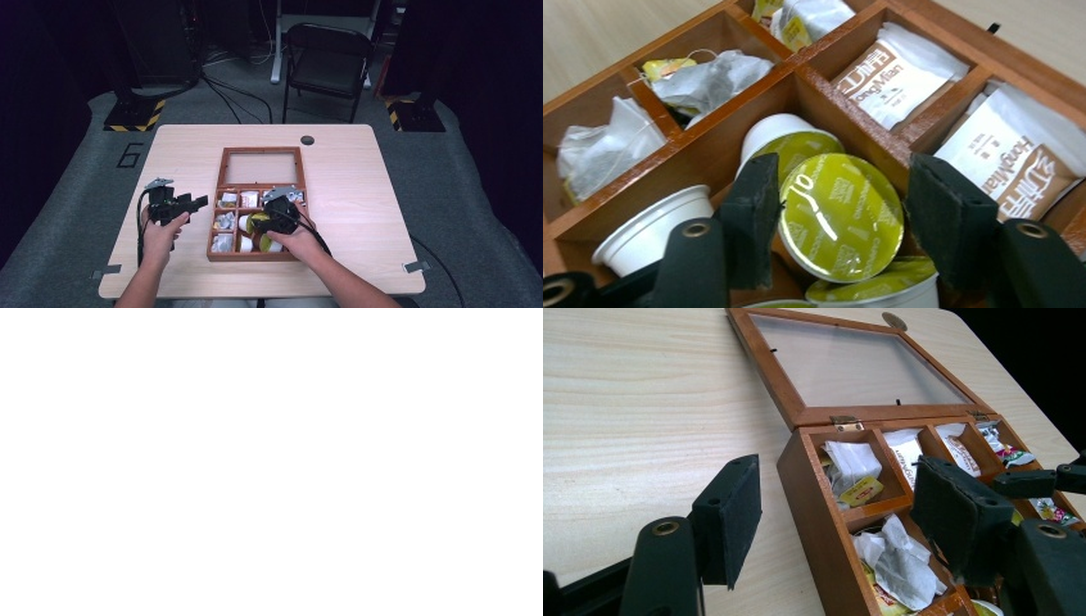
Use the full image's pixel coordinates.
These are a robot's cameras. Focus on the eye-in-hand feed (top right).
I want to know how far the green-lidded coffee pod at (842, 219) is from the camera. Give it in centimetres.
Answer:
Roughly 11.8 cm.
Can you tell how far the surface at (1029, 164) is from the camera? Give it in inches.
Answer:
Roughly 4.9 in.
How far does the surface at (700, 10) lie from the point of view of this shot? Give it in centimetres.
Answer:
Roughly 24.5 cm.
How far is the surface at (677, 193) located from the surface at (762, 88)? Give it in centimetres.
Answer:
Roughly 5.8 cm.
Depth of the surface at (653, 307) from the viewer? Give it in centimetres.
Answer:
Roughly 4.7 cm.
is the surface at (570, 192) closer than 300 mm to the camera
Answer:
Yes.
